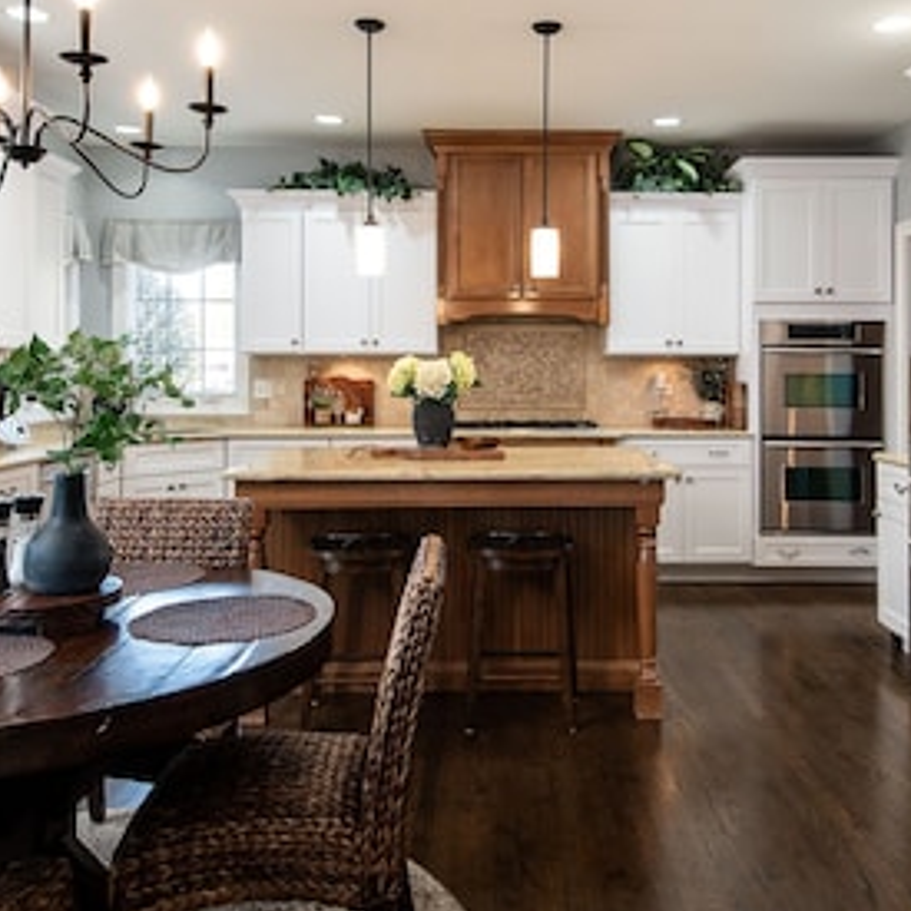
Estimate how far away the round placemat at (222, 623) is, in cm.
206.6
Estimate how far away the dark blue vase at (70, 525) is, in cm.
209.4
